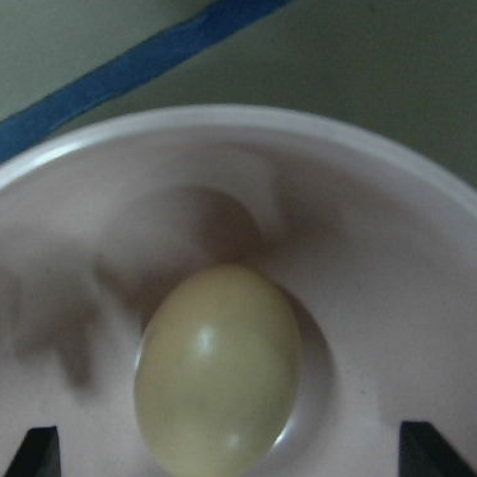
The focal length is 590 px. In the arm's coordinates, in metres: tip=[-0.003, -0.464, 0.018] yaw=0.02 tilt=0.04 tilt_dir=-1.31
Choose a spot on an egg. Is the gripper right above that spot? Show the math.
Egg: pixel (216, 379)
Spot straight below the gripper: (224, 444)
Gap right in the picture ≈ -0.003 m
Gap up in the picture ≈ 0.023 m
Picture right, in the arm's axes = (cos(yaw), sin(yaw)) = (cos(0.02), sin(0.02)) = (1.000, 0.020)
Picture up, in the arm's axes = (-sin(yaw), cos(yaw)) = (-0.020, 1.000)
Move = gap right × picture right + gap up × picture up = -0.003 × (1.000, 0.020) + 0.023 × (-0.020, 1.000) = (-0.003, 0.023) m
New position = tip + move = (-0.003, -0.464) + (-0.003, 0.023) = (-0.006, -0.441) m
Distance to move = √((-0.003)² + 0.023²) = 0.023 m
Lined up (within 0.02 m)? 0.023 ≥ 0.02, so no
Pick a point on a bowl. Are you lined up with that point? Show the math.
Bowl: pixel (1, 328)
Spot straight below the gripper: (224, 444)
Gap right in the picture ≈ -0.058 m
Gap up in the picture ≈ 0.033 m
Picture right, in the arm's axes = (cos(yaw), sin(yaw)) = (cos(0.02), sin(0.02)) = (1.000, 0.020)
Picture up, in the arm's axes = (-sin(yaw), cos(yaw)) = (-0.020, 1.000)
Move = gap right × picture right + gap up × picture up = -0.058 × (1.000, 0.020) + 0.033 × (-0.020, 1.000) = (-0.059, 0.032) m
New position = tip + move = (-0.003, -0.464) + (-0.059, 0.032) = (-0.062, -0.432) m
Distance to move = √((-0.059)² + 0.032²) = 0.067 m
Lined up (within 0.02 m)? 0.067 ≥ 0.02, so no
